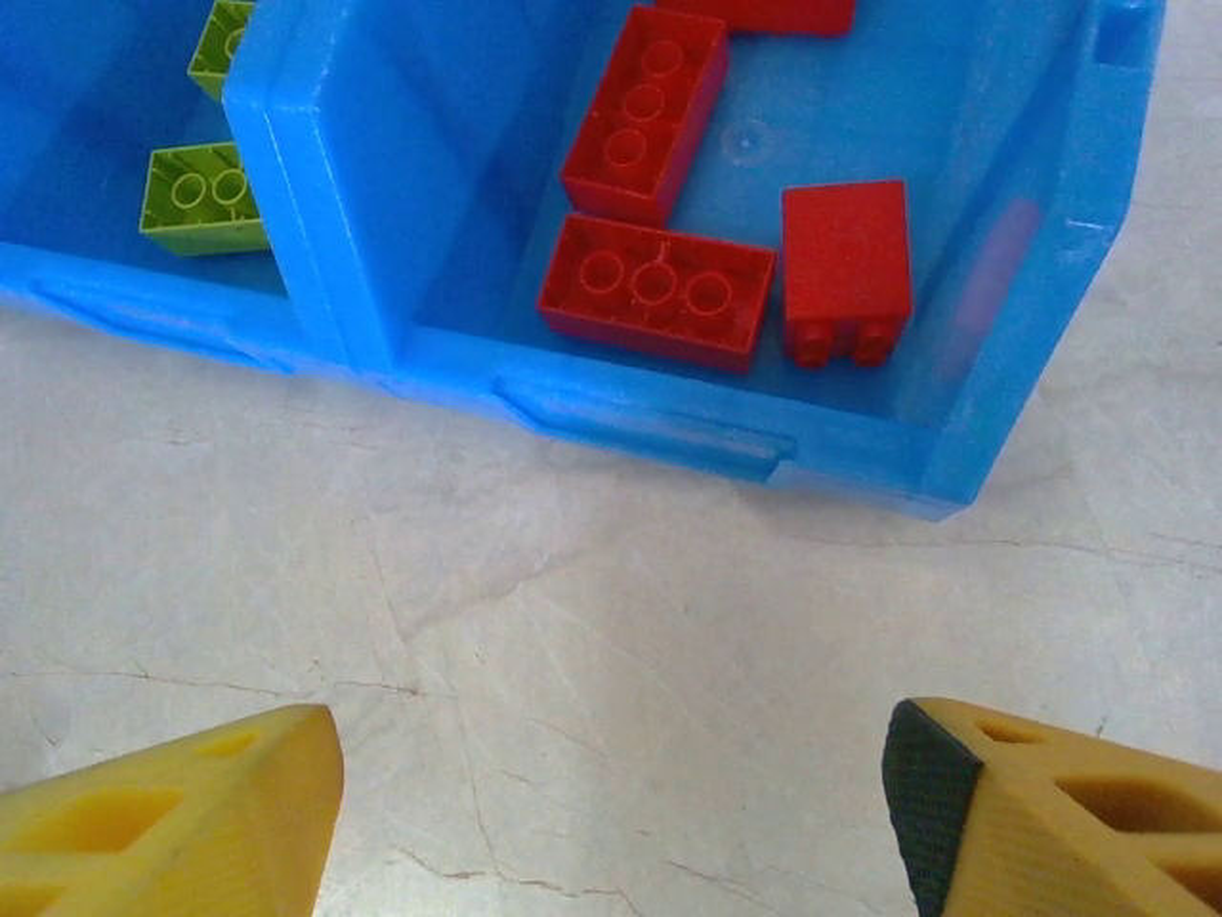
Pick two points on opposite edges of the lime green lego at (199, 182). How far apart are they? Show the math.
Physical size ~ 3.7 cm
Edges: (196, 145), (205, 252)
Apparent size = sqrt((205 - 196)**2 + (252 - 145)**2) = 107 px
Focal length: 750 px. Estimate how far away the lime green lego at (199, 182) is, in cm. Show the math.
Distance = focal length * physical size / apparent size = 750 * 3.7 / 107 = 25.9 cm
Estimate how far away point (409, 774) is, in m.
0.225
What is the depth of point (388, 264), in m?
0.177
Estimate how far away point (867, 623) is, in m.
0.210
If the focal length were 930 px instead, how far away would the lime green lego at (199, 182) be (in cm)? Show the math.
Distance = focal length * physical size / apparent size = 930 * 3.7 / 107 = 32.2 cm
